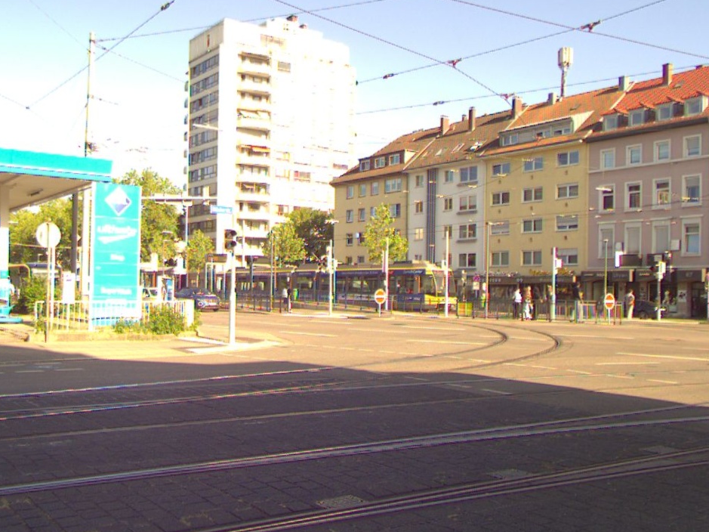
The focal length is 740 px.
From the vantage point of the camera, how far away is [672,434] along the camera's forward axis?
7.64 meters

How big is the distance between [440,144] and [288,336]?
63.7 m

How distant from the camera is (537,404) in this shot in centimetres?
908

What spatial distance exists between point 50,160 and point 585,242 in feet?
178

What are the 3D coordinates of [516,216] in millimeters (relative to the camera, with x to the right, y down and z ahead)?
(14533, -4390, 73377)

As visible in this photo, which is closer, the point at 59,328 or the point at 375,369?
the point at 375,369

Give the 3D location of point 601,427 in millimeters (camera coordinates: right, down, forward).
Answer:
(2377, 1540, 7905)

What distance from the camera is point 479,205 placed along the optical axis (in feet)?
251

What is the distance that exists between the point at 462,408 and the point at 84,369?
20.0 feet

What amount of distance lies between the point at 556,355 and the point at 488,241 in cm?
6059

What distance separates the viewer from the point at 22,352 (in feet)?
46.2

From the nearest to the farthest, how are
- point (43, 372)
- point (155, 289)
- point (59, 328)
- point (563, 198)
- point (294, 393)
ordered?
point (294, 393) < point (43, 372) < point (59, 328) < point (155, 289) < point (563, 198)

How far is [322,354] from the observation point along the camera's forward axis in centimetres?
1451

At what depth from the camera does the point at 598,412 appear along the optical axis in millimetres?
8833

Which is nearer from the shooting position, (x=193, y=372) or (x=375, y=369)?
(x=193, y=372)

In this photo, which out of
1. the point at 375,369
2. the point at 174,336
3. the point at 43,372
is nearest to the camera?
the point at 43,372

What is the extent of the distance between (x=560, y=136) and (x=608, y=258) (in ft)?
36.1

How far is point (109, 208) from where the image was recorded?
747 inches

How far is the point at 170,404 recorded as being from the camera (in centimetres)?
790

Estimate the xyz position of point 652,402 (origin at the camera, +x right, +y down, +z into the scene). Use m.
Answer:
(3.57, 1.62, 9.92)

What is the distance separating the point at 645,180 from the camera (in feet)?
211

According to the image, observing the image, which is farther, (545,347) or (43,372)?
(545,347)

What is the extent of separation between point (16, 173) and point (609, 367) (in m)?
18.0
